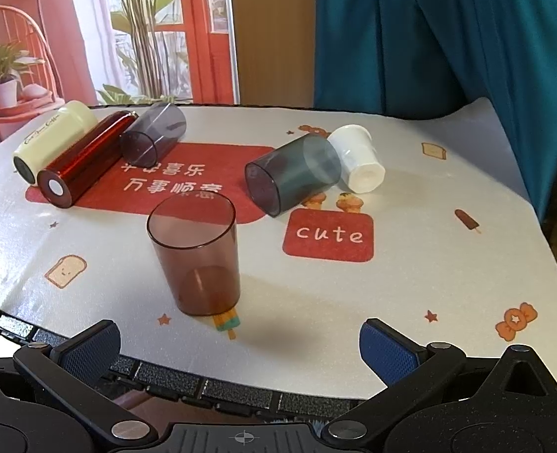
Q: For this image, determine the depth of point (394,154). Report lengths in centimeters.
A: 51.8
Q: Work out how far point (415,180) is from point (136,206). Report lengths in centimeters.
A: 36.4
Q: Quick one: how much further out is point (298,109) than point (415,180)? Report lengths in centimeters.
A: 18.1
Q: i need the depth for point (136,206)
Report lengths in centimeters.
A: 43.4
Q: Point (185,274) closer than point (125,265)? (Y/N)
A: Y.
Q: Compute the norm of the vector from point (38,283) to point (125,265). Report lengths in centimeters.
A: 10.4
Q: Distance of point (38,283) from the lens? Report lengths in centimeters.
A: 33.5
